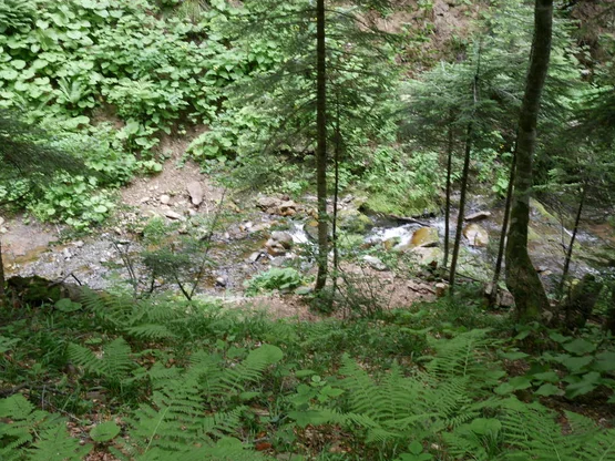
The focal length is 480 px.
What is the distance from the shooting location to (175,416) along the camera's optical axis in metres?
2.28

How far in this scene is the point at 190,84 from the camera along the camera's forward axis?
1259cm

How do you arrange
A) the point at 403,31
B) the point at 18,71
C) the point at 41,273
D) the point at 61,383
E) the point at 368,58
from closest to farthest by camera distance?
the point at 61,383
the point at 368,58
the point at 41,273
the point at 18,71
the point at 403,31

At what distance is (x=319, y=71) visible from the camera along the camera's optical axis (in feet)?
22.4

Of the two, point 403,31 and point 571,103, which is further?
point 403,31

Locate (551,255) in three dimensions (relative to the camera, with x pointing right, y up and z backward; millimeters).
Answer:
(5363, -548, -10597)

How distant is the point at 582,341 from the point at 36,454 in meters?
3.93

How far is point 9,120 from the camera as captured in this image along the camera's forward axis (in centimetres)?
489

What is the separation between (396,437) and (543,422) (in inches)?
28.5

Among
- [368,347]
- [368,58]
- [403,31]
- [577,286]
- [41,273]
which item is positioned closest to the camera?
[368,347]

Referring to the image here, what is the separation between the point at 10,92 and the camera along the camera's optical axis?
1095 centimetres

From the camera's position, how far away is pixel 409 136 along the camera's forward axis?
7977mm

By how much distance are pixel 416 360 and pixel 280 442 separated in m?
2.23

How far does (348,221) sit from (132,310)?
7244mm

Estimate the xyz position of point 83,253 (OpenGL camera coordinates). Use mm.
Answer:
(-4509, -457, -9579)

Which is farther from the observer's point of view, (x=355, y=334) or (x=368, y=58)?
(x=368, y=58)

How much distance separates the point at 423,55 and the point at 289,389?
50.3 ft

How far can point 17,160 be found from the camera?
5.02 m

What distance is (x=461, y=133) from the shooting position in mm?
7674

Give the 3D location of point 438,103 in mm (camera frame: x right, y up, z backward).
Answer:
(1978, 1921, -7251)

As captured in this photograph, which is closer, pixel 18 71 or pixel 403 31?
pixel 18 71

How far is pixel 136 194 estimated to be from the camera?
11.4 m

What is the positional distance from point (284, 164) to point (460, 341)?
4.64 metres
